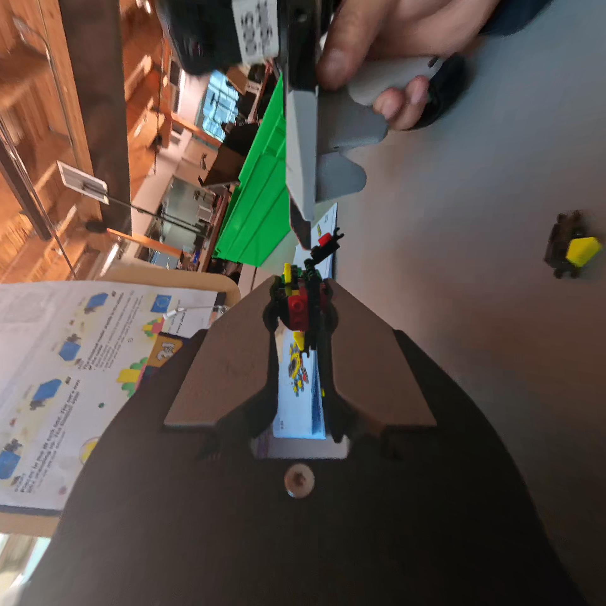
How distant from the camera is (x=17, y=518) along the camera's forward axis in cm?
26.3

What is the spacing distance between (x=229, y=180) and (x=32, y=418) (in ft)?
2.541

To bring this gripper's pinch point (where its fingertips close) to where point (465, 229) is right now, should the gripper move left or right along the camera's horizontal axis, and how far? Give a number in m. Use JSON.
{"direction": "right", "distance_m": 0.094}

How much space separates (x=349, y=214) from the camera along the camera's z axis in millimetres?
277

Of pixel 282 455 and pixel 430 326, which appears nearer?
pixel 430 326

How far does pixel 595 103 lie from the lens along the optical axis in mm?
111

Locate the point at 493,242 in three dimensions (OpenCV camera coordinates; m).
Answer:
(0.098, -0.031, 0.131)

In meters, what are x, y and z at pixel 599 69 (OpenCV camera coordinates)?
(0.132, -0.104, 0.113)

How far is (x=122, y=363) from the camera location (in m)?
0.347

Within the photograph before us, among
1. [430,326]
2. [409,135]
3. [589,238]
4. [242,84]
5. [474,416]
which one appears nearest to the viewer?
[474,416]

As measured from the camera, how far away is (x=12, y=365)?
0.348 meters

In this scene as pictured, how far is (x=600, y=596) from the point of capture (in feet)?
0.237

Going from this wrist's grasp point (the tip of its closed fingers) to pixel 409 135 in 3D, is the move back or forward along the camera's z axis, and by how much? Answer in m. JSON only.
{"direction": "forward", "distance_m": 0.073}

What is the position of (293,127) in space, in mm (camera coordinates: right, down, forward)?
(-5, -93, 135)

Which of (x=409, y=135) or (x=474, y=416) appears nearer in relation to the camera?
(x=474, y=416)

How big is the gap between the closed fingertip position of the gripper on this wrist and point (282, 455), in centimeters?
18.7

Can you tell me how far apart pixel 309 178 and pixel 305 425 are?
0.185 m

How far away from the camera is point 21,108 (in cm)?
342.1

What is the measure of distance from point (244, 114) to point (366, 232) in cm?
446.8

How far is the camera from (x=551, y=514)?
0.085 metres

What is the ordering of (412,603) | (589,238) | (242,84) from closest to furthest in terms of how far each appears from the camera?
(412,603) < (589,238) < (242,84)

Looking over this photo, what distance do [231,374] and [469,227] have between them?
0.494 ft

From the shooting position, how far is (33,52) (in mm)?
3192

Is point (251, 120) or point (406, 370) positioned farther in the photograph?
point (251, 120)

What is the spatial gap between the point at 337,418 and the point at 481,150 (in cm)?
18.0

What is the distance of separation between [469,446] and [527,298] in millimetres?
86

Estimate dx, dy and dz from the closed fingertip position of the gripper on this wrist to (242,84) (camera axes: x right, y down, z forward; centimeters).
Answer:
(-69.8, -249.9, 276.8)
